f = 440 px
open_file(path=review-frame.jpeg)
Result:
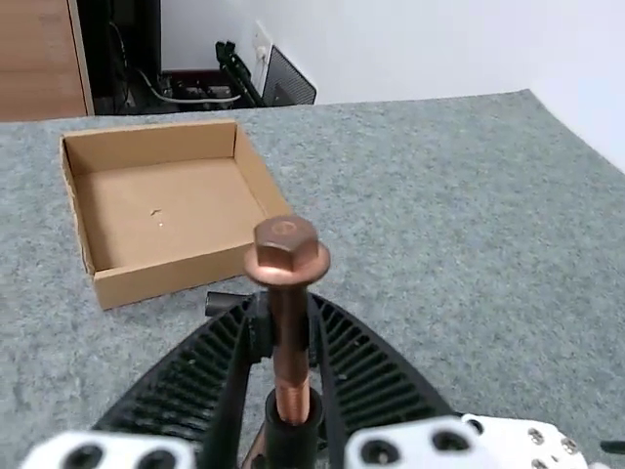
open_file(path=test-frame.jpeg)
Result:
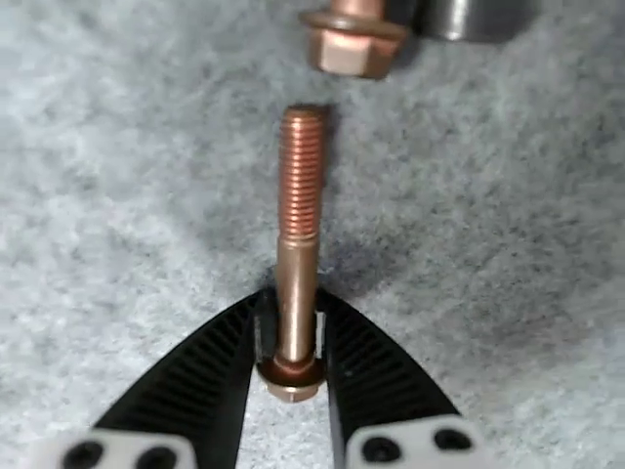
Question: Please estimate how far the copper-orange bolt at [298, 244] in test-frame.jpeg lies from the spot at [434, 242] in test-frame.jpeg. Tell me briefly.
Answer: Approximately 3.7 cm.

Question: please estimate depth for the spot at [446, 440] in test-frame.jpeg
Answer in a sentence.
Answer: It's roughly 7.7 cm from the lens.

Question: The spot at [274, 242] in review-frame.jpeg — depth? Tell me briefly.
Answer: 11.1 cm, roughly.

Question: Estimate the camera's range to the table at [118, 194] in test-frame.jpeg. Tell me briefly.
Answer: About 10.7 cm from the camera.

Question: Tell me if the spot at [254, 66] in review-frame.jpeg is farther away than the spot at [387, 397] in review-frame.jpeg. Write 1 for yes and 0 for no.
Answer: 1

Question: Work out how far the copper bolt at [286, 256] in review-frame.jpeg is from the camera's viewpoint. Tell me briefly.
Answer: 11.0 cm or so.

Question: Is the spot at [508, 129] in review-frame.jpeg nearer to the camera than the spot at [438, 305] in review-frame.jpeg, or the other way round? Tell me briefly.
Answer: Looks like the spot at [438, 305] in review-frame.jpeg.

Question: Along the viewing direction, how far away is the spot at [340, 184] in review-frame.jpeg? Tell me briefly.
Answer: Close to 47.6 cm.

